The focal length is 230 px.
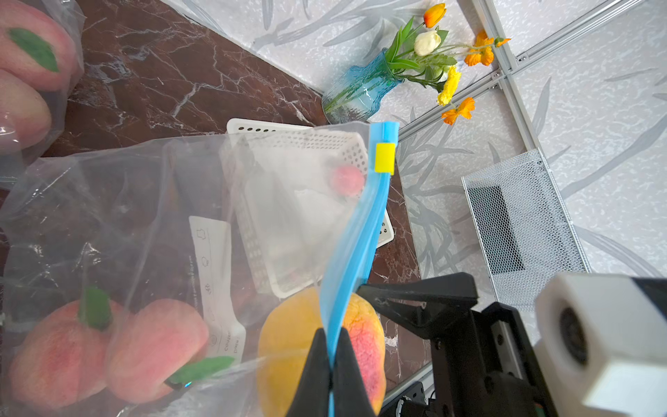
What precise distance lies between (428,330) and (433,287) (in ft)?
0.151

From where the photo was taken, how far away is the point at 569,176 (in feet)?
1.970

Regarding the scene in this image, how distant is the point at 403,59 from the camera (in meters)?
0.516

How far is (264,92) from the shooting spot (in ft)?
1.682

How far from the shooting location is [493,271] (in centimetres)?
60.4

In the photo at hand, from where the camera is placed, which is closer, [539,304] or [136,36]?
[539,304]

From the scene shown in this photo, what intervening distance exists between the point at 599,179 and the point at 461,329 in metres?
0.697

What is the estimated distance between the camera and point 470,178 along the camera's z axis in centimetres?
66.5

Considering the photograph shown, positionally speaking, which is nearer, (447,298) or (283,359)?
(283,359)

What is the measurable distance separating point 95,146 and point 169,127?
3.61 inches

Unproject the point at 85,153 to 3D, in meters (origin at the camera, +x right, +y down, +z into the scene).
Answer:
(-0.302, -0.061, 0.286)

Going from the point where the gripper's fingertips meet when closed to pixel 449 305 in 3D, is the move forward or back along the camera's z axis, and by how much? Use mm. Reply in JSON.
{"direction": "forward", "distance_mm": 65}

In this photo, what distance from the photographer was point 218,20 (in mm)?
481

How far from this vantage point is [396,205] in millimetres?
778

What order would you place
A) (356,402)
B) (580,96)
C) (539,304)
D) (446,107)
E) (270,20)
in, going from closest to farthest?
(356,402) → (539,304) → (270,20) → (580,96) → (446,107)

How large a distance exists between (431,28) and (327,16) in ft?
0.779

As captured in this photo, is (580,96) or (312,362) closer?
(312,362)

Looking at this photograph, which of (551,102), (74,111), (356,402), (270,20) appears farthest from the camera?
(551,102)

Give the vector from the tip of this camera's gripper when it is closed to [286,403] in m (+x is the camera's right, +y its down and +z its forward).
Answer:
(-0.020, 0.029, 0.006)

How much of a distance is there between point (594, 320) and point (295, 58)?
66.5 centimetres

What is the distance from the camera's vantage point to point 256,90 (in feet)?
1.638

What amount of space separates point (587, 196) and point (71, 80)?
3.251 feet

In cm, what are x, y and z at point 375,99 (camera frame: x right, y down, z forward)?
(11.0, -25.4, 59.2)

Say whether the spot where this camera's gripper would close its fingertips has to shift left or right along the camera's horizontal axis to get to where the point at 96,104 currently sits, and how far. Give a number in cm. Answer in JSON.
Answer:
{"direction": "left", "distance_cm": 31.0}

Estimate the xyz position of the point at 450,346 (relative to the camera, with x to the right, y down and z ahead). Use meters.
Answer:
(0.087, 0.096, 0.172)

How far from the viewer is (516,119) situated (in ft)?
2.216

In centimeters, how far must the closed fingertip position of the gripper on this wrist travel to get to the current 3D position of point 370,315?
3.7
